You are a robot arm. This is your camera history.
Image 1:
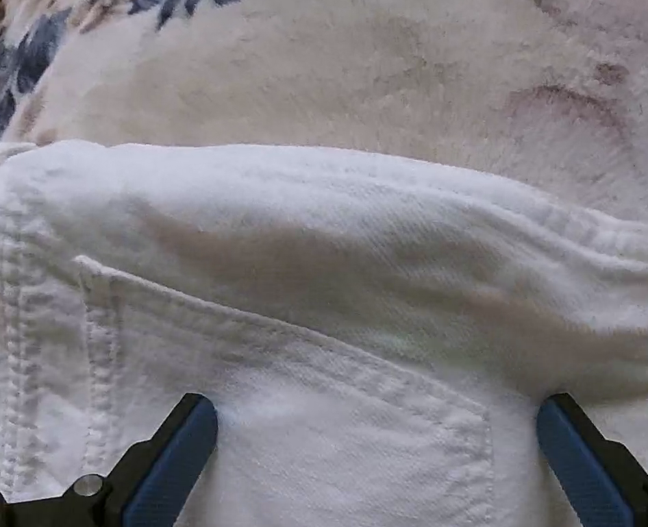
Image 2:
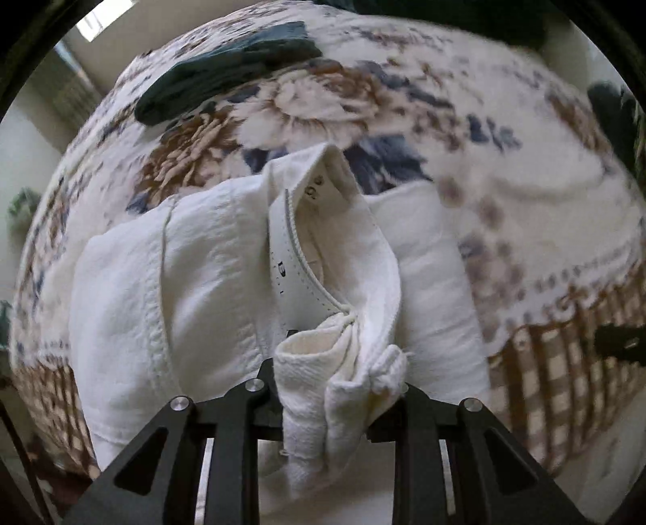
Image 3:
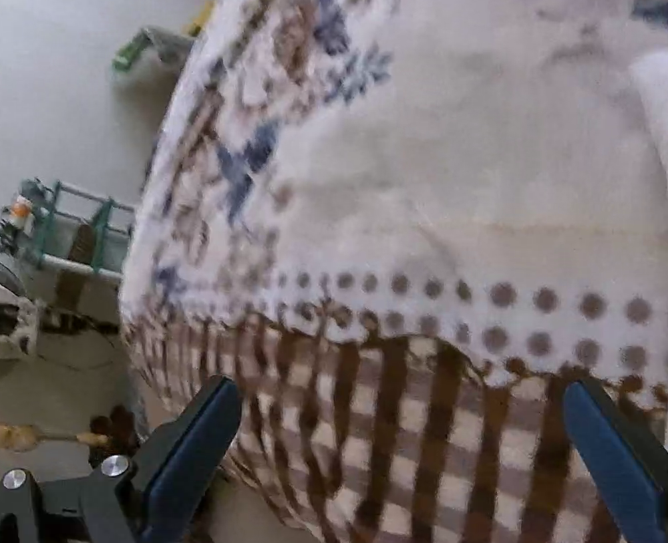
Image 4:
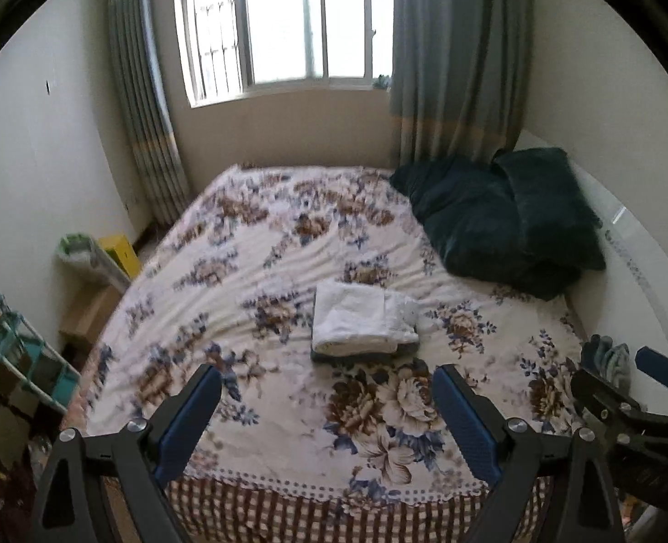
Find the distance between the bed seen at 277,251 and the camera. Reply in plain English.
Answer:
Close to 97.3 cm.
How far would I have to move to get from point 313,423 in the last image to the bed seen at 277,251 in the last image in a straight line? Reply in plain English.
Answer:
Somewhere around 59.8 cm.
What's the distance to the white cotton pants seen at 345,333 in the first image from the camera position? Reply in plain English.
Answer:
That's 12.0 cm.
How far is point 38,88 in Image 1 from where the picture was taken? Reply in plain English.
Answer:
Roughly 19.4 cm.
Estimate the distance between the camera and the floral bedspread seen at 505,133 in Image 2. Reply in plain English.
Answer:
About 19.9 cm.
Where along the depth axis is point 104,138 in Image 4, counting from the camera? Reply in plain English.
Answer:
Its depth is about 131.0 cm.
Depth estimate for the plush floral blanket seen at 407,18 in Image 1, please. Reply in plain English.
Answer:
I'd estimate 13.6 cm.
